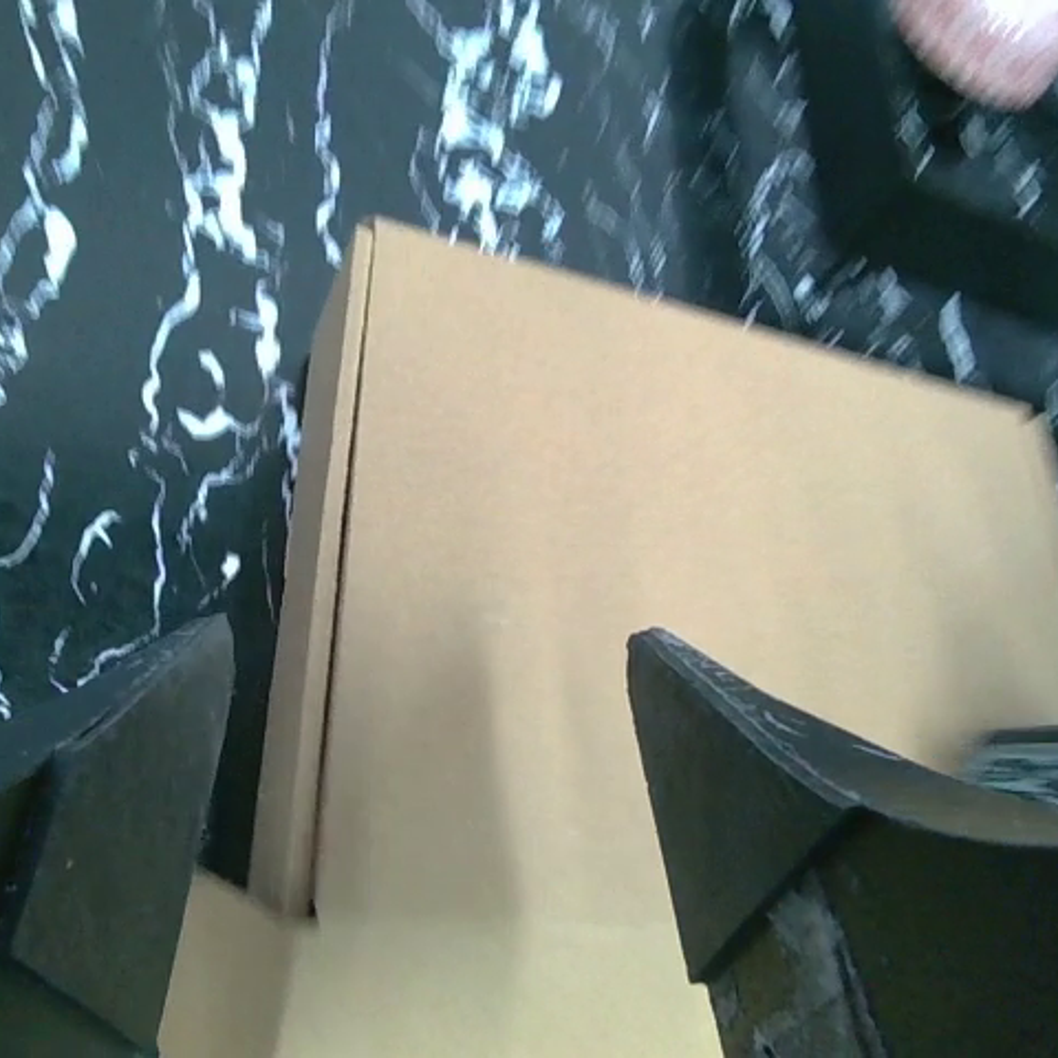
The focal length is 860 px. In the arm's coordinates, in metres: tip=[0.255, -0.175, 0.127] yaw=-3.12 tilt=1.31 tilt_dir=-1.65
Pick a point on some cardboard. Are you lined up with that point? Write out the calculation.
Cardboard: at (558, 463)
Where the gripper would land if it went straight down: (361, 705)
Gap right in the image: about 0.052 m
Gap up in the image: about 0.070 m
Image right, in the arm's axes = (cos(yaw), sin(yaw)) = (cos(-3.12), sin(-3.12)) = (-1.000, -0.022)
Image up, in the arm's axes = (-sin(yaw), cos(yaw)) = (0.022, -1.000)
Move = gap right * image right + gap up * image up = 0.052 * (-1.000, -0.022) + 0.070 * (0.022, -1.000) = (-0.050, -0.071) m
Goal = tip + move = (0.255, -0.175) + (-0.050, -0.071) = (0.205, -0.246) m
Length of the move = sqrt((-0.050)^2 + (-0.071)^2) = 0.087 m
Lined up (within 0.02 m)? 0.087 >= 0.02, so no
